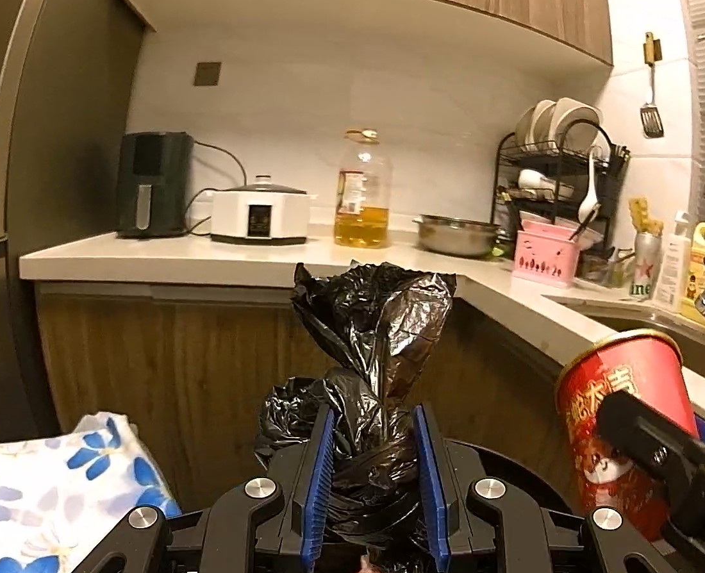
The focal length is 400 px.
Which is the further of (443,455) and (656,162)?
(656,162)

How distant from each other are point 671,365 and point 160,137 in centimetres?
115.0

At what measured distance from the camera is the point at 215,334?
73.6 cm

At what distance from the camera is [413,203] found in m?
1.288

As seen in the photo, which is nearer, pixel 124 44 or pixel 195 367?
pixel 195 367

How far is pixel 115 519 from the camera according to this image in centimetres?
25.7

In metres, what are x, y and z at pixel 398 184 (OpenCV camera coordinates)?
(0.151, -0.340, 1.269)

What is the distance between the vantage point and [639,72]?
31.51 inches

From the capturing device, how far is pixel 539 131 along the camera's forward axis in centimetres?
99.9

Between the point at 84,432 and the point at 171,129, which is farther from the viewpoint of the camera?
the point at 171,129

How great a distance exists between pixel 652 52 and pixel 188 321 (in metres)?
1.411

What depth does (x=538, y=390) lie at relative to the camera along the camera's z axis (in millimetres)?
504

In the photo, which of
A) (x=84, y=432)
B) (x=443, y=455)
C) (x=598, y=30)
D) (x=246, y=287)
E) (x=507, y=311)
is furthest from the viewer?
(x=598, y=30)

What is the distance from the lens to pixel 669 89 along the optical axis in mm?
702

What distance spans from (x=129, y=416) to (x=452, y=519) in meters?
0.891

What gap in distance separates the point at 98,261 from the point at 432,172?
1047 mm

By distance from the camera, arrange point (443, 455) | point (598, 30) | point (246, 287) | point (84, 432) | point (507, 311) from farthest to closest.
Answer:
point (598, 30), point (246, 287), point (507, 311), point (84, 432), point (443, 455)

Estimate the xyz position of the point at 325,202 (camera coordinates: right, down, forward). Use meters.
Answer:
(-0.089, -0.272, 1.240)

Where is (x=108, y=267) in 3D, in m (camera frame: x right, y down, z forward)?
(-0.482, -0.047, 0.664)

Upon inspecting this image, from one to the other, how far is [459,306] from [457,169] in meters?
0.699

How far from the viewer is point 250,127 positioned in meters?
1.160

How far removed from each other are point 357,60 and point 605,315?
1.075 metres

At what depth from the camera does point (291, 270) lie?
0.718 m
